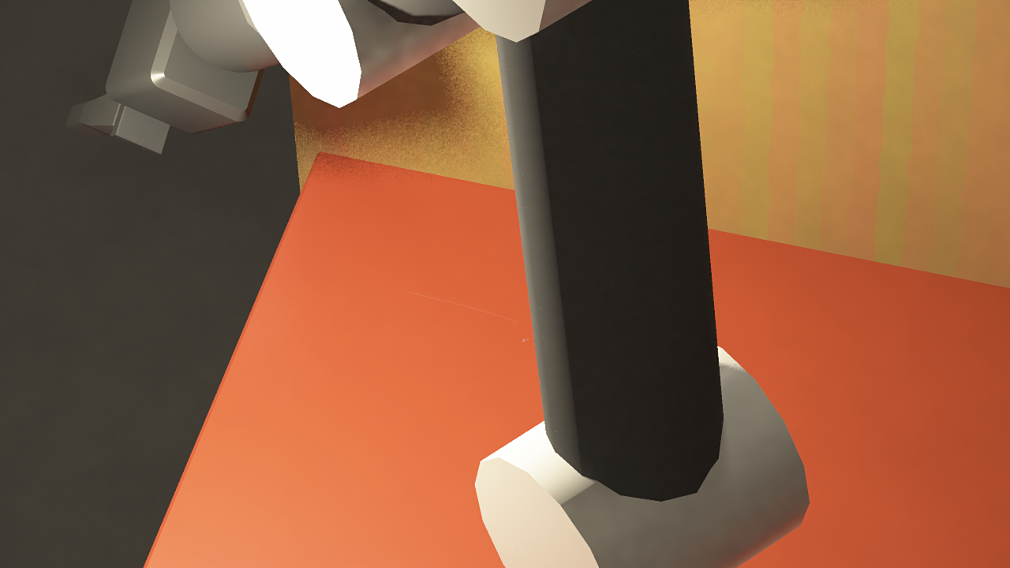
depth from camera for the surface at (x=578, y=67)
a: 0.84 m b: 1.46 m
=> b
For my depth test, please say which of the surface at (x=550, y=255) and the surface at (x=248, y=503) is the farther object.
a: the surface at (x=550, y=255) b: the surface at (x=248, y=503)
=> b
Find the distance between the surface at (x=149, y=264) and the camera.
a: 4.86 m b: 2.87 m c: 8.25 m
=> b
